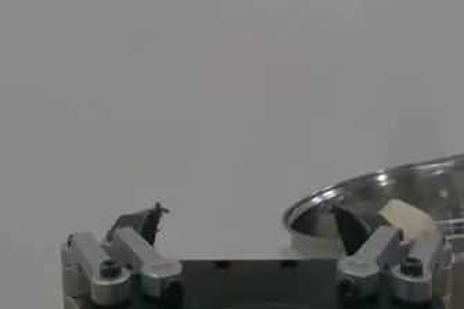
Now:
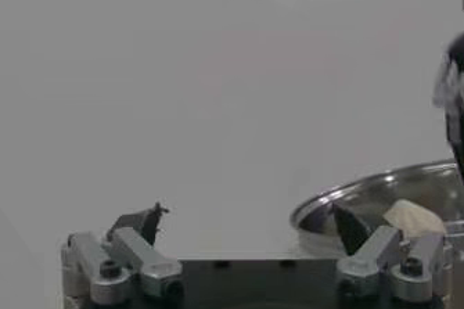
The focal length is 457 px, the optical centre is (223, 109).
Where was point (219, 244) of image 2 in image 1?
[213, 243]
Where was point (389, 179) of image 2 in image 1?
[382, 178]
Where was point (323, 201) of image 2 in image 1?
[315, 201]
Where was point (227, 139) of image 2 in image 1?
[221, 138]
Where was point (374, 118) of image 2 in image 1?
[367, 117]
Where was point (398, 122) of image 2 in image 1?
[391, 122]
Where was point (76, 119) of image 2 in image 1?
[70, 119]
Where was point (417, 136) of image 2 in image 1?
[410, 135]
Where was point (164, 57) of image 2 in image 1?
[157, 56]
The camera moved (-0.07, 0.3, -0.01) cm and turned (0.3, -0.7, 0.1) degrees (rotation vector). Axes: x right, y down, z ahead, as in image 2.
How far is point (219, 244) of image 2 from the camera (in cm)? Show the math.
Same point in image 1: (213, 243)
Lens distortion: small
Corrected for the turn = (213, 243) rotated by (-0.3, 0.7, -0.1) degrees = (219, 246)
Parallax in y = 246 − 244 = 2 px, too small to triangulate
Estimated depth ≈ 69.4 cm
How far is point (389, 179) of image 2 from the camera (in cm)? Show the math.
Same point in image 1: (382, 178)
Lens distortion: small
Corrected for the turn = (382, 178) rotated by (-0.3, 0.7, -0.1) degrees = (389, 180)
Parallax in y = 180 − 179 = 1 px, too small to triangulate
Estimated depth ≈ 52.2 cm
